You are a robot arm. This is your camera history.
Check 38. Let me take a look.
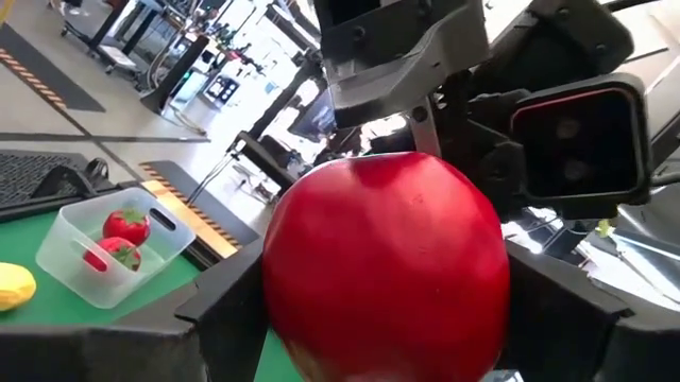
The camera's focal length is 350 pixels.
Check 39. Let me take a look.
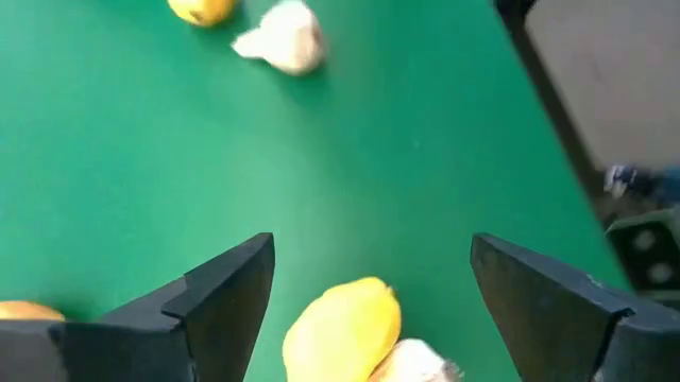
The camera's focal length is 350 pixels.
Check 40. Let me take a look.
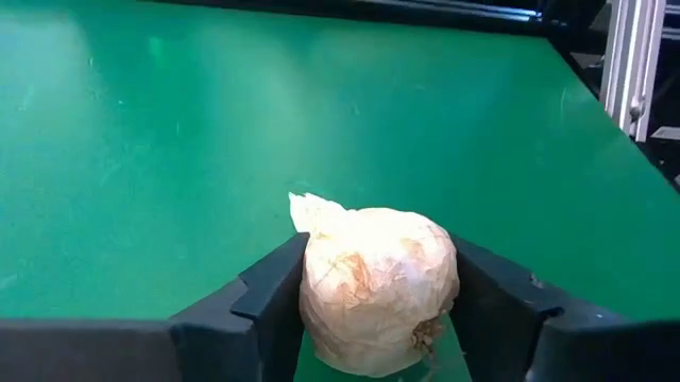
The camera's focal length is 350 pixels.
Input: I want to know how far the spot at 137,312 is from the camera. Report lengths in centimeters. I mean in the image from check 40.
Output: approx. 11.2 cm
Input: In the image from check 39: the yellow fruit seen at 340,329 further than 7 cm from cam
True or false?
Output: true
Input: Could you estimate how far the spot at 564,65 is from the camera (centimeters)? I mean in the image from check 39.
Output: approx. 24.5 cm
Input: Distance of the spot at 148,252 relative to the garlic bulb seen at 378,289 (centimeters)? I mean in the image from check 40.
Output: approx. 9.3 cm
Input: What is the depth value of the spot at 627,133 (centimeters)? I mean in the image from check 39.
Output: approx. 22.8 cm
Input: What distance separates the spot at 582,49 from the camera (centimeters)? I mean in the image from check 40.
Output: approx. 27.7 cm
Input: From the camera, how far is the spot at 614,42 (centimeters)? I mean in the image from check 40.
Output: approx. 21.9 cm
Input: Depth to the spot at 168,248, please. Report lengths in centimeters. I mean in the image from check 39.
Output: approx. 22.5 cm
